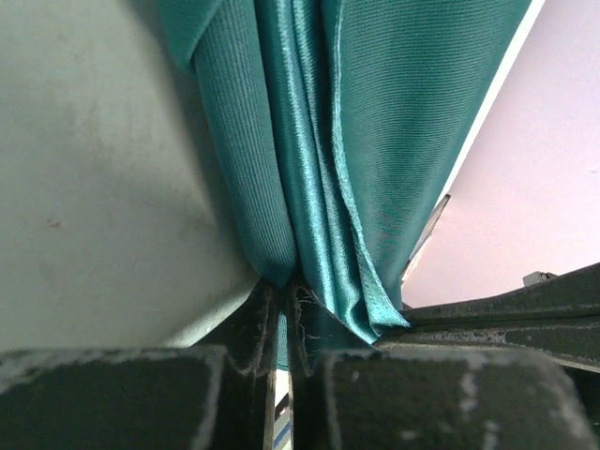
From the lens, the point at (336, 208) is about 108mm away.
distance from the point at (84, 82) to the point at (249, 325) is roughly 58mm
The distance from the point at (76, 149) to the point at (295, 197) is 53mm.
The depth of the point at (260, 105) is 79mm.
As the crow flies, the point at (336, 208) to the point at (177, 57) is 57mm.
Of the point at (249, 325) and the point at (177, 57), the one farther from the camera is the point at (249, 325).
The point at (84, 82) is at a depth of 54mm.
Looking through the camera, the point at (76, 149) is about 58mm away.
